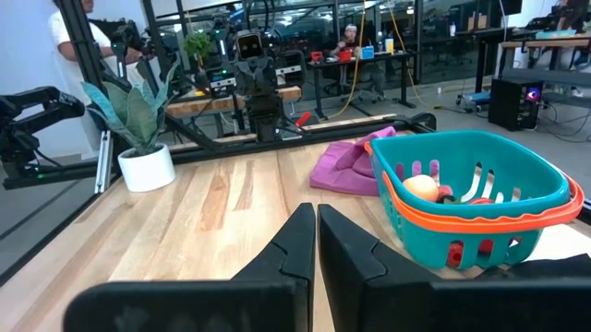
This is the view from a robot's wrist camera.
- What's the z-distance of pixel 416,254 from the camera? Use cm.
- About 32.1 cm
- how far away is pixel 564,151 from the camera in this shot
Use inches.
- About 100.4 in
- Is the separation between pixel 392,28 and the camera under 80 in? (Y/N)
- N
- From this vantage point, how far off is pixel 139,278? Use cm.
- About 36.1 cm
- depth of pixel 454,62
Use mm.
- About 4498 mm
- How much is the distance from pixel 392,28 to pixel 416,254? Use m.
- About 4.301 m
